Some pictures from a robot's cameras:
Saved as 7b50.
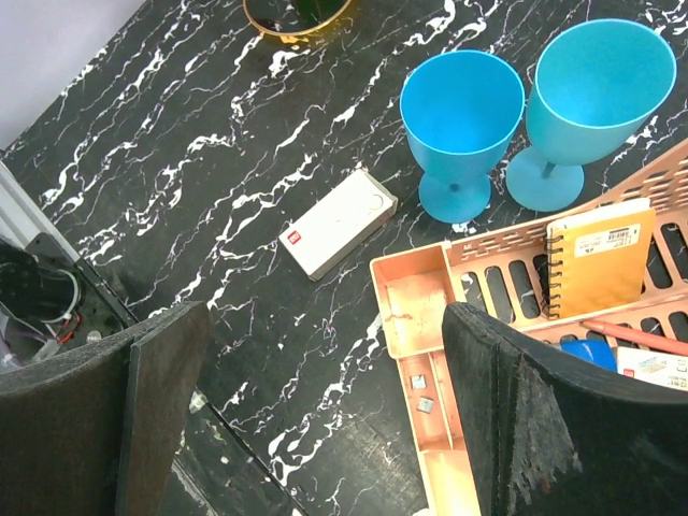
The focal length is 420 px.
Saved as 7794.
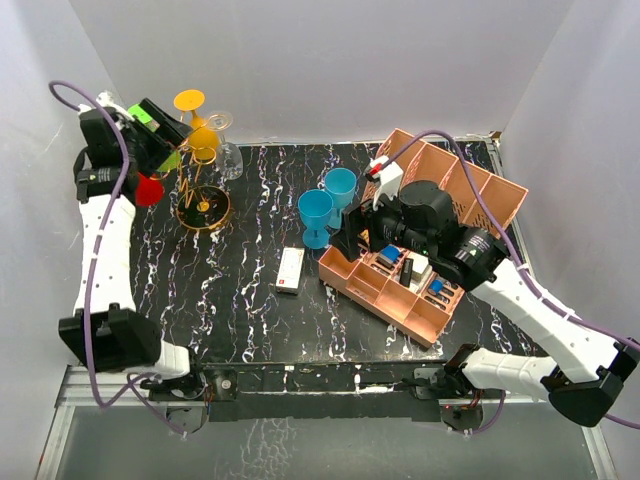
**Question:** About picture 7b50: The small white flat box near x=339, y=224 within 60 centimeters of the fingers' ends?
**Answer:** yes

